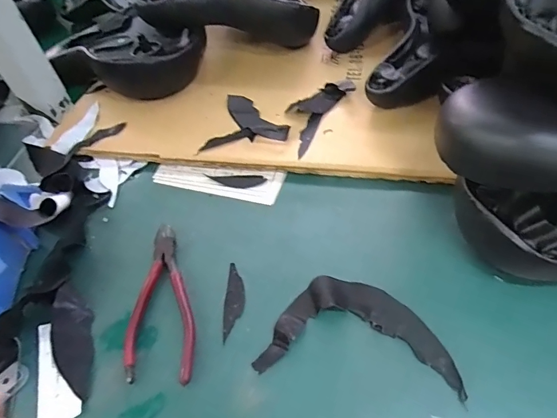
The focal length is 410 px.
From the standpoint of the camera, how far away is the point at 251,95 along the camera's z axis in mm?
558

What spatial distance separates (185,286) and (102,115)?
288 millimetres

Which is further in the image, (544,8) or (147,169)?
(147,169)

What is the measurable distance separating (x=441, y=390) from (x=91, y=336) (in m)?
0.298

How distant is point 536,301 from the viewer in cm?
35.2

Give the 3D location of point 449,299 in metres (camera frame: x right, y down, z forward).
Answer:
(0.151, 0.080, 0.359)

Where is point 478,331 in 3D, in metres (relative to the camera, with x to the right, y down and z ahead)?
(0.167, 0.103, 0.337)

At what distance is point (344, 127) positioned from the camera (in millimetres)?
493

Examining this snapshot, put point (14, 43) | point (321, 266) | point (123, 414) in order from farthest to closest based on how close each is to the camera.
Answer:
point (14, 43), point (321, 266), point (123, 414)

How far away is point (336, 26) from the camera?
0.582 meters

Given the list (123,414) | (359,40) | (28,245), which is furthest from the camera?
(359,40)

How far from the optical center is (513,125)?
1.008 feet

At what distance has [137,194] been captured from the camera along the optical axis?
1.555 feet

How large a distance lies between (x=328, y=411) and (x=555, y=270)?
241 millimetres

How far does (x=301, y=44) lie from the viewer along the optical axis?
2.061 feet

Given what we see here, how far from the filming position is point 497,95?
33.1cm

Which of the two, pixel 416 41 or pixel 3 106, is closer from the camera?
pixel 416 41

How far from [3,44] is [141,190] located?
230 mm

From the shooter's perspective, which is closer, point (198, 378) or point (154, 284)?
point (198, 378)

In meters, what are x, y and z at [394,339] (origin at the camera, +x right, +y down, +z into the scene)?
(0.098, 0.109, 0.341)

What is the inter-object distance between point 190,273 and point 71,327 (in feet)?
0.368

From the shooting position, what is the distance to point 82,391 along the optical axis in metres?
0.342
